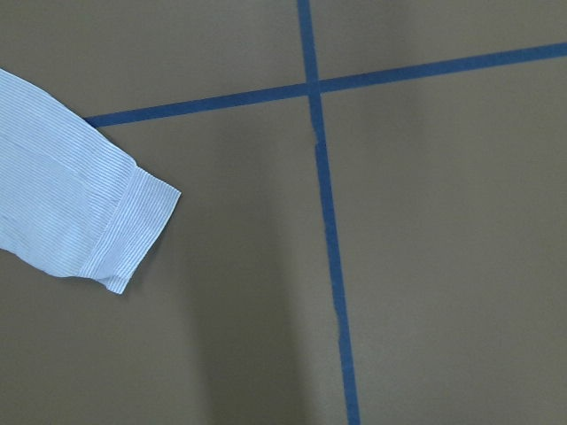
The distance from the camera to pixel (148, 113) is 0.344 meters.
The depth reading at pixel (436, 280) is 0.328 meters.
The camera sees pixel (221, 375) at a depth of 0.350 meters.
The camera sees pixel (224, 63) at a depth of 0.335 meters.
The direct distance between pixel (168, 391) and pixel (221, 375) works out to 0.050 meters.
